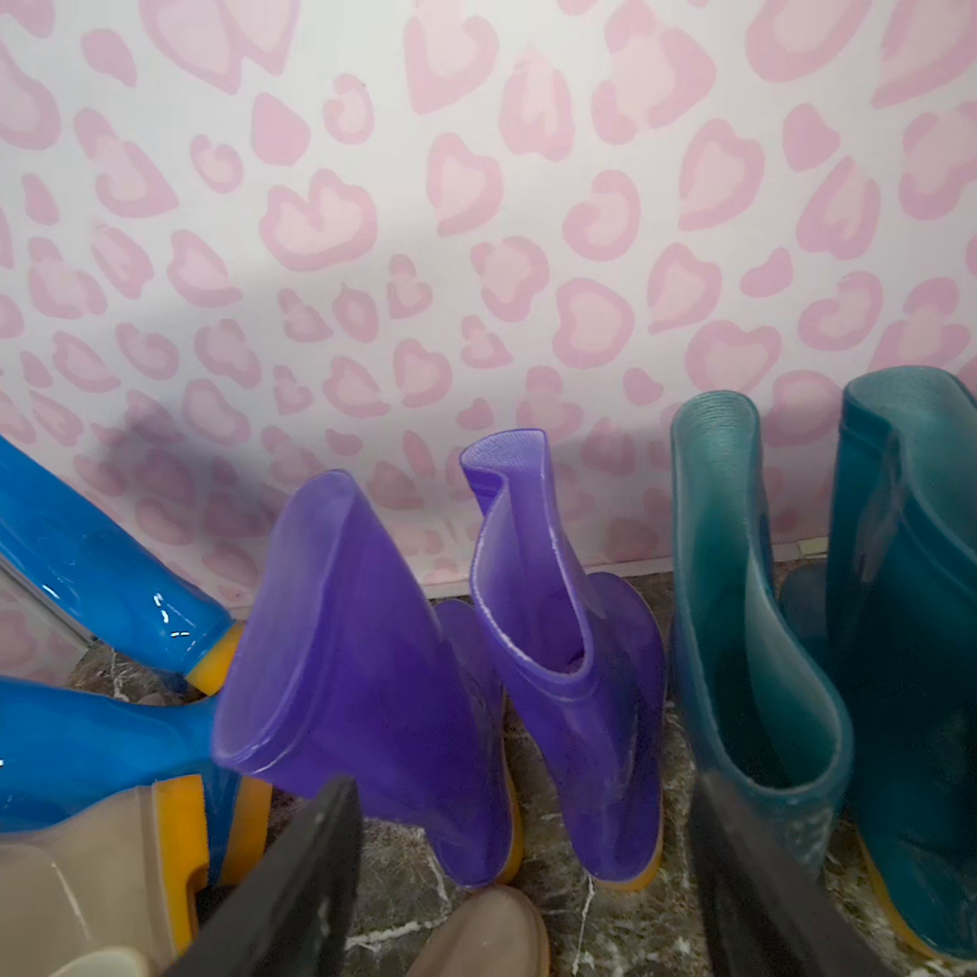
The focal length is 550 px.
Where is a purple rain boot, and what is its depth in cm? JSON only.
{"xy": [571, 686], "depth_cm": 18.6}
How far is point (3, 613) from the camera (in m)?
0.72
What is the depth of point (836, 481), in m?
0.26
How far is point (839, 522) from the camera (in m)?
0.26
